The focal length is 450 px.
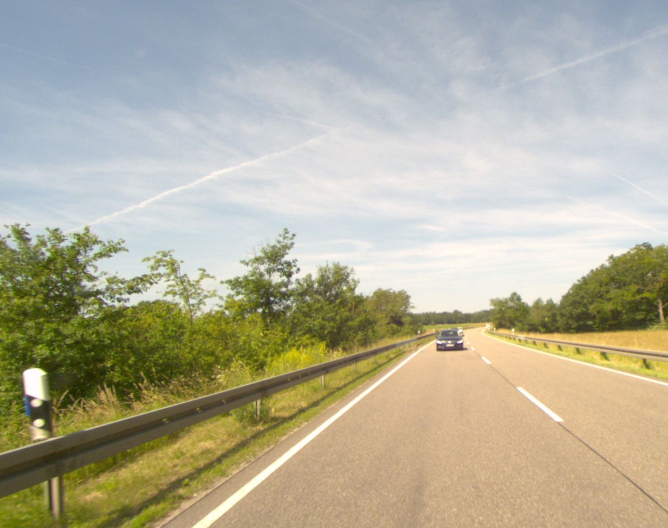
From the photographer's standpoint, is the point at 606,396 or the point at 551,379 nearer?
the point at 606,396

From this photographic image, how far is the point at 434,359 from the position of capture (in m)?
22.3

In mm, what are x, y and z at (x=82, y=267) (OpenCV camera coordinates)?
(-5379, 218, 11957)

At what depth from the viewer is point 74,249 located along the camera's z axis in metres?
12.3

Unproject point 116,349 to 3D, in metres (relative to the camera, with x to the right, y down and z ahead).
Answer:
(-4.77, 2.06, 11.72)

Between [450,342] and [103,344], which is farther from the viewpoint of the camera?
[450,342]

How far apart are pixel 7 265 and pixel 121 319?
237 centimetres

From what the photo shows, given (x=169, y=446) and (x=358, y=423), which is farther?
(x=358, y=423)

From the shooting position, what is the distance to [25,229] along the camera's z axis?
13336 mm

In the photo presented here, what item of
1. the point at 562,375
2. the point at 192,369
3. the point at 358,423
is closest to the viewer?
the point at 358,423

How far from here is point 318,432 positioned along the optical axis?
24.8 feet

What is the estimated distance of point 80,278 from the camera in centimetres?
1230

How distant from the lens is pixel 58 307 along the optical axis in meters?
12.2

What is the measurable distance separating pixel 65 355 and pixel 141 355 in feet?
7.43

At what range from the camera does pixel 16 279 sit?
11.7 meters

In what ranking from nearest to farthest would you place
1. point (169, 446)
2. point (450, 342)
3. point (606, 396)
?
point (169, 446)
point (606, 396)
point (450, 342)

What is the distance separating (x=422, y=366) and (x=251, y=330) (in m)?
9.50

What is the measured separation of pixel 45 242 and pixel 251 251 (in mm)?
15903

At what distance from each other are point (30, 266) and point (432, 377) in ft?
34.4

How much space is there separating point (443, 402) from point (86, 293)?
10.3 meters

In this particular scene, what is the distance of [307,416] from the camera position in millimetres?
8905

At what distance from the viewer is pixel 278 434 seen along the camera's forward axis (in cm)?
740

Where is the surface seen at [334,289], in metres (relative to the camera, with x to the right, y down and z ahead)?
(0.46, 2.42, 42.44)
